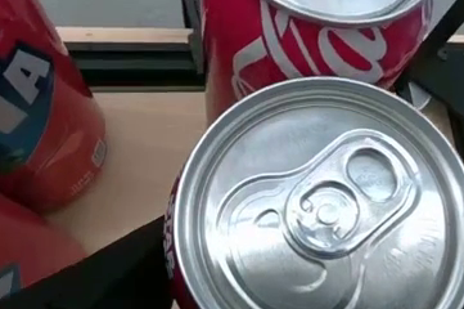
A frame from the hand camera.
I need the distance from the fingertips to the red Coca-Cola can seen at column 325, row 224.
approximately 40 millimetres

